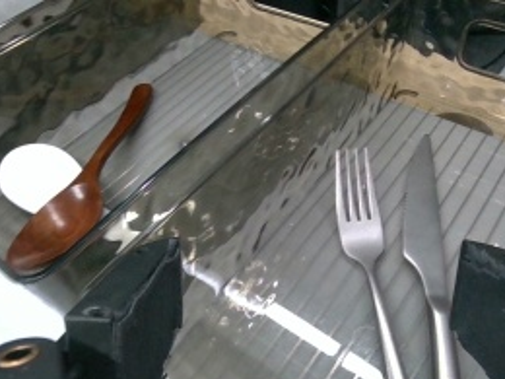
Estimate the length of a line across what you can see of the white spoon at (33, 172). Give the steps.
Actual size ≈ 4.3 cm
Endpoints: (8, 198), (59, 147)
Apparent size = √((59 − 8)² + (198 − 147)²) = 72 px
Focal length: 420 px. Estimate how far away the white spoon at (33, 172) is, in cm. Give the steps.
Depth = focal length × actual size ÷ apparent size = 420 × 4.3 ÷ 72 = 25.1 cm
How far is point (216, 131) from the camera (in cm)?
18.4
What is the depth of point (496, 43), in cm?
24.4
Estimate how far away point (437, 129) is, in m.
0.279
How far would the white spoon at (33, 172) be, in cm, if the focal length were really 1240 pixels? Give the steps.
Depth = focal length × actual size ÷ apparent size = 1240 × 4.3 ÷ 72 = 74.1 cm
